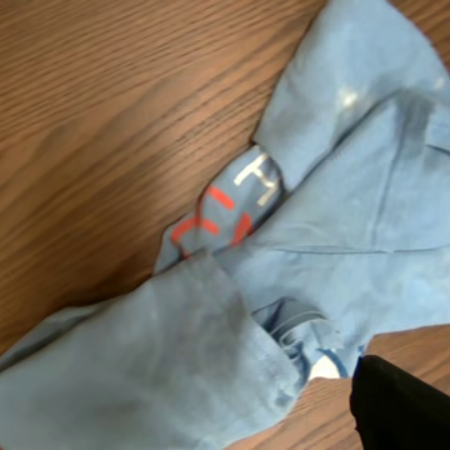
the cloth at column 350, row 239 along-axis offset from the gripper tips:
7.2 inches
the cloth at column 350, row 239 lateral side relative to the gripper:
right
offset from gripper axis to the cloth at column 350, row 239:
right 4.9 inches, then down 2.5 inches
